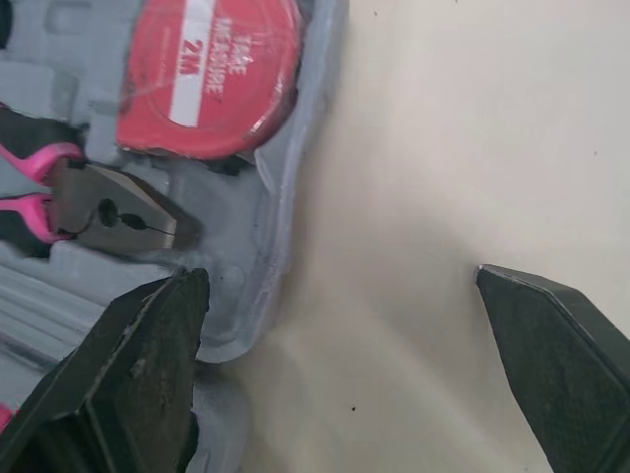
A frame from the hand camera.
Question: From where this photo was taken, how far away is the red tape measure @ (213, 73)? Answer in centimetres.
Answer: 10 centimetres.

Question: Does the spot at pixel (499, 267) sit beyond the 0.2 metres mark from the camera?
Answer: No.

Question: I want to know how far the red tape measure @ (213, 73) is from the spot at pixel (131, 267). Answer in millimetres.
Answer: 60 millimetres.

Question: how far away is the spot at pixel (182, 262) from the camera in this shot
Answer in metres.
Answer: 0.11 metres.

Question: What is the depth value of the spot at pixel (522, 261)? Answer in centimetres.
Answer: 10 centimetres.

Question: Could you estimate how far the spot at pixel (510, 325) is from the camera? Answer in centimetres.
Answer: 8 centimetres.

